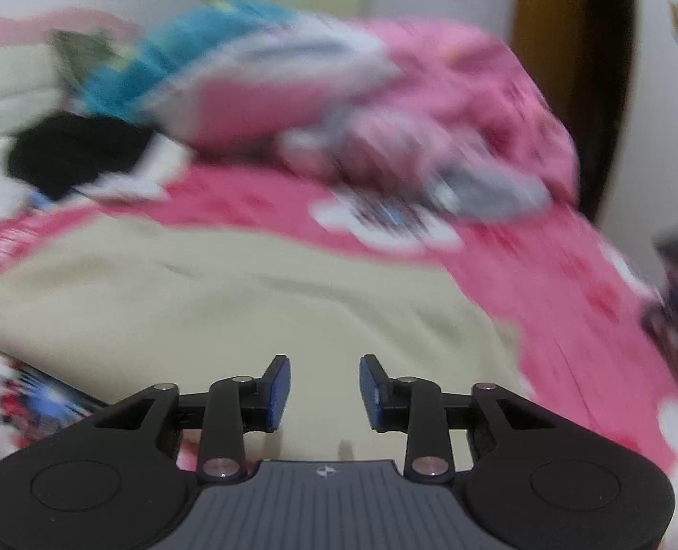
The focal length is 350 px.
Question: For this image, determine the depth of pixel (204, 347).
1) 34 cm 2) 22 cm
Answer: 2) 22 cm

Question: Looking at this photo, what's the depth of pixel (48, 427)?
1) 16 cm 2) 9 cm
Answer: 1) 16 cm

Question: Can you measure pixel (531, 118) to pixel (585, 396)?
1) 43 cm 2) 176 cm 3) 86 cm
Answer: 3) 86 cm

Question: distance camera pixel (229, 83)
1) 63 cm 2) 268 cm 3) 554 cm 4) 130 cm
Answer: 1) 63 cm

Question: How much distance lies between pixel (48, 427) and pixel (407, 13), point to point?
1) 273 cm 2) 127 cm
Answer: 1) 273 cm

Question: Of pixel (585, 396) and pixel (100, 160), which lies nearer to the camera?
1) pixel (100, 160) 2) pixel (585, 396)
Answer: 2) pixel (585, 396)

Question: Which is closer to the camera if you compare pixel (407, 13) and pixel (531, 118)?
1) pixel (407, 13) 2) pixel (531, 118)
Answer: 2) pixel (531, 118)

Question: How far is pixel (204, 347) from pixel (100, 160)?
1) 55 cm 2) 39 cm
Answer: 1) 55 cm

